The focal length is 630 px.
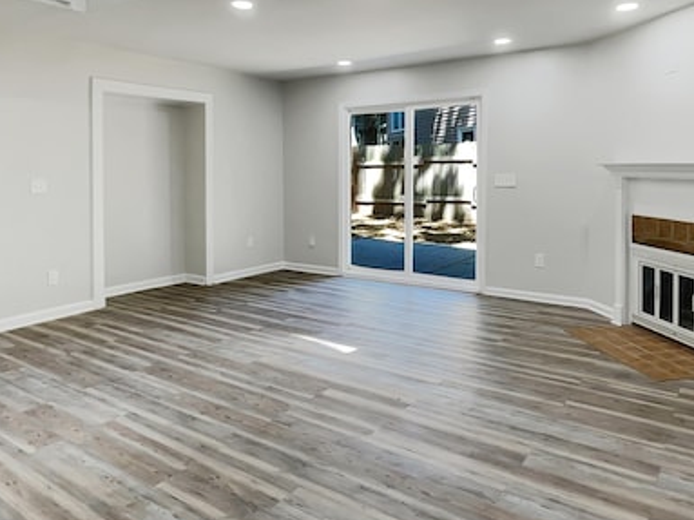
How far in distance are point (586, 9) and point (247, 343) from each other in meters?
3.49

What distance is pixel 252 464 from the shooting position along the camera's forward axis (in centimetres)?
274

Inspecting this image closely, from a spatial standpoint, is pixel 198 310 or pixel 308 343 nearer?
pixel 308 343

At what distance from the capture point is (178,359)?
4349 mm

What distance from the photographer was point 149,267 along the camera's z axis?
23.6 ft

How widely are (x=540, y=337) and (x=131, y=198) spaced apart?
4.55 metres

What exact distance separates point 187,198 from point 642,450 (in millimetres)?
5852

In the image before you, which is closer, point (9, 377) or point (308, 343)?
point (9, 377)

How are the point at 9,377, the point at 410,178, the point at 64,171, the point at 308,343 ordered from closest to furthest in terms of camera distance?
1. the point at 9,377
2. the point at 308,343
3. the point at 64,171
4. the point at 410,178

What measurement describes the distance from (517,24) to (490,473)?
378 cm

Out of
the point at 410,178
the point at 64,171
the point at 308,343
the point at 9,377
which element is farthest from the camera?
the point at 410,178

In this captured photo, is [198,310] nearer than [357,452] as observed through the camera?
No

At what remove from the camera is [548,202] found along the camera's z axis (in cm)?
616

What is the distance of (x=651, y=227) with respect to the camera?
4918 millimetres

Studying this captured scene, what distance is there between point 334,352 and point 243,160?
3816mm

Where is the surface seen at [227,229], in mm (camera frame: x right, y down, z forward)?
(-1406, -355, 7511)

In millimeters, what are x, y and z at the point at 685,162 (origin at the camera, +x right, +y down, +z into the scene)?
(2406, -691, 4474)

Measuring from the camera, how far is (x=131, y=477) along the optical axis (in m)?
2.63

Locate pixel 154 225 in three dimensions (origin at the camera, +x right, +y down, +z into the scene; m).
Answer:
(-2.17, -0.38, 7.22)

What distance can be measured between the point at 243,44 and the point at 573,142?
10.4 feet

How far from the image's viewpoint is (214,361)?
430 cm

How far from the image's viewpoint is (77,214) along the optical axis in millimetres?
5815

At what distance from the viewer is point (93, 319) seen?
559 cm
